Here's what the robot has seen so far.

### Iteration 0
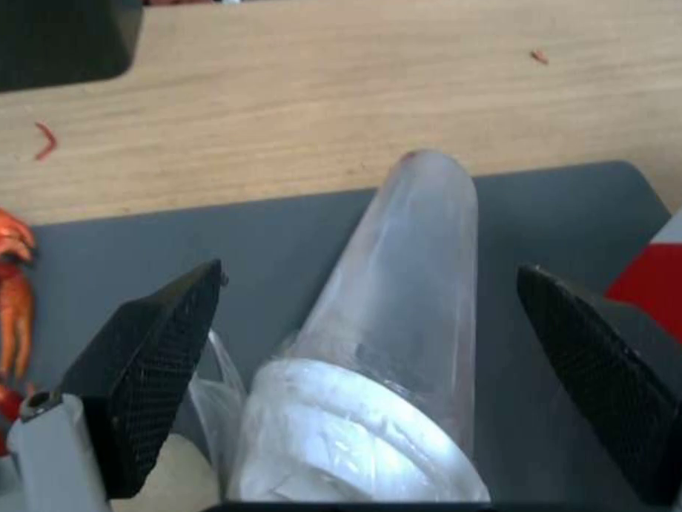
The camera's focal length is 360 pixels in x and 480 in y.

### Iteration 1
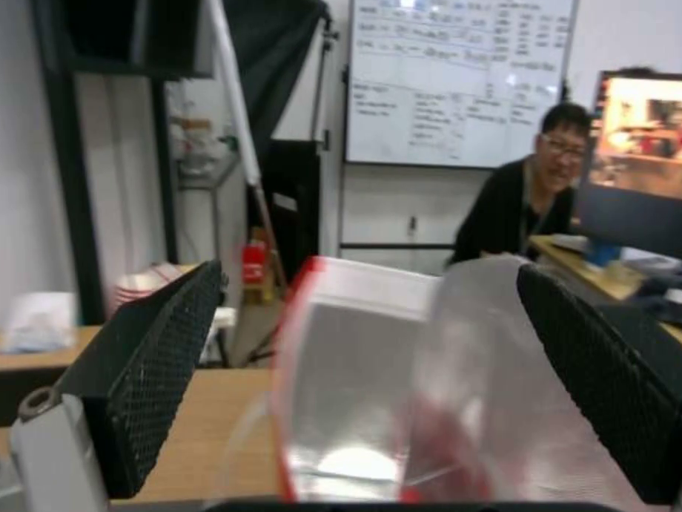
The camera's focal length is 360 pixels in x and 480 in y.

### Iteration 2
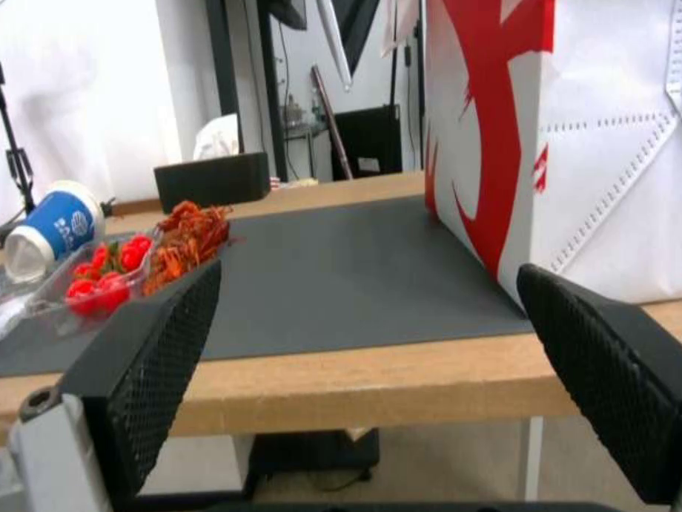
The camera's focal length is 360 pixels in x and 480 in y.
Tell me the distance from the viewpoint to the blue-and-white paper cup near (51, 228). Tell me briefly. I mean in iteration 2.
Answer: I'd estimate 49 cm.
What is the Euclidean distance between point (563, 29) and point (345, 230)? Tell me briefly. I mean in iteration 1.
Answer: About 175 cm apart.
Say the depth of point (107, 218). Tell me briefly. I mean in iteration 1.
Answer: Approximately 91 cm.
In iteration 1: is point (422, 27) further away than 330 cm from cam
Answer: nope
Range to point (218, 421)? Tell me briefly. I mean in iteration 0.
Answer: I'd estimate 19 cm.
